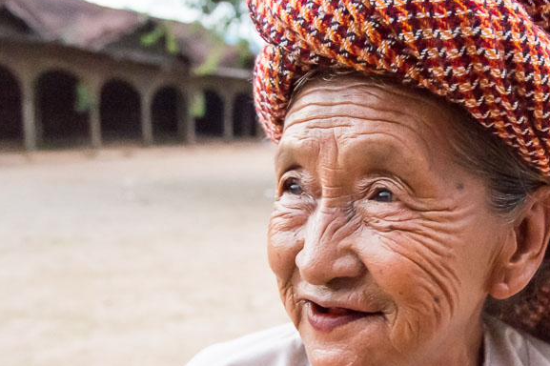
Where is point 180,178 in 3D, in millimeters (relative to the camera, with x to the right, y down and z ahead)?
(-2331, -80, 16218)

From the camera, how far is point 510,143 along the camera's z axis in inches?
42.2

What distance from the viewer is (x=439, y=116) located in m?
1.06

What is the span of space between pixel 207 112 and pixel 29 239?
22.0 metres

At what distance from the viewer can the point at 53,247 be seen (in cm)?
762

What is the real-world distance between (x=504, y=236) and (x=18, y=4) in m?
20.9

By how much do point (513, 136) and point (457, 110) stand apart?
0.11 m

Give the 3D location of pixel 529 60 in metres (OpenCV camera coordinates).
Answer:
(0.42, -0.20, 0.98)

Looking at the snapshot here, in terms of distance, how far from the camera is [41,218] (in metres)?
9.66

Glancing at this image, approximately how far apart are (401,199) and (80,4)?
22.9m

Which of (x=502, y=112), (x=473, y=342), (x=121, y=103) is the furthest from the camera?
(x=121, y=103)

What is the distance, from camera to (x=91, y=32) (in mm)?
21655

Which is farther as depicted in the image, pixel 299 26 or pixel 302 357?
pixel 302 357

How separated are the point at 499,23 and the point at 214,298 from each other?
4.72m

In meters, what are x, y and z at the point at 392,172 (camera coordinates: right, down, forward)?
(0.21, -0.02, 1.06)

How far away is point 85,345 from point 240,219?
5.46 meters

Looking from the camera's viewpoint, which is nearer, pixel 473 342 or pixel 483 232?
pixel 483 232

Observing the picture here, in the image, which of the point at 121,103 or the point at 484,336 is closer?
the point at 484,336

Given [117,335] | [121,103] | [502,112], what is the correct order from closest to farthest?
[502,112] → [117,335] → [121,103]

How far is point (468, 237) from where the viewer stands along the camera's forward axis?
1.08 metres

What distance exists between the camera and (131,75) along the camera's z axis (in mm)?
24179

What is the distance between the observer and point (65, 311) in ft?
17.1

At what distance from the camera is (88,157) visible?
71.9ft
